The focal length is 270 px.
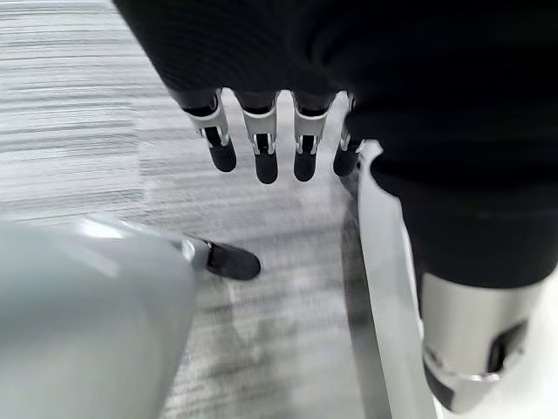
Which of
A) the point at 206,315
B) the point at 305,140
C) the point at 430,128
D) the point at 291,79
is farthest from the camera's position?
the point at 206,315

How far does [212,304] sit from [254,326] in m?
0.095

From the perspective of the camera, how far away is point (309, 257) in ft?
1.923

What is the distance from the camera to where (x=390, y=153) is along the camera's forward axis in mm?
62

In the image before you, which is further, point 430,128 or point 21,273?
point 21,273

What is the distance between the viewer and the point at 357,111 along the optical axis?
63 millimetres

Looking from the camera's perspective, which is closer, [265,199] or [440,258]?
[440,258]

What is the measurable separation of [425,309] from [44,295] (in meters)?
0.192

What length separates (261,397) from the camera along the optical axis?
526 millimetres

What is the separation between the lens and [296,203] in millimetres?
598

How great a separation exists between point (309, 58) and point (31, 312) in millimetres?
186

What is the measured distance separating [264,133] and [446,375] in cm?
14.2

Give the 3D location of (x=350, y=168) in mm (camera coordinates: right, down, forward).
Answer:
(44, -38, 182)

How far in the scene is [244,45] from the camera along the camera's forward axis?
6.3 cm

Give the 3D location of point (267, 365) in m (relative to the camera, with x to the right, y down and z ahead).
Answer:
(-0.034, 0.275, 0.536)

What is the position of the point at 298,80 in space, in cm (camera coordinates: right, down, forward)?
(0.4, -3.8, 7.3)

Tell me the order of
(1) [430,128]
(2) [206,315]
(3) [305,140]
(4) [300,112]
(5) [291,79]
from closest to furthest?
(1) [430,128] → (5) [291,79] → (4) [300,112] → (3) [305,140] → (2) [206,315]

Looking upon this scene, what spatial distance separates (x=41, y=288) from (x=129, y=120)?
50.2 cm

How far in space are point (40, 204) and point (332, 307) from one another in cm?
59.6

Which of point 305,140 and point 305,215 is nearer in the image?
point 305,140

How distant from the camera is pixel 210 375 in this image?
516 millimetres

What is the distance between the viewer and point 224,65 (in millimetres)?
70

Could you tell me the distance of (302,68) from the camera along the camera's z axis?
6.6 cm
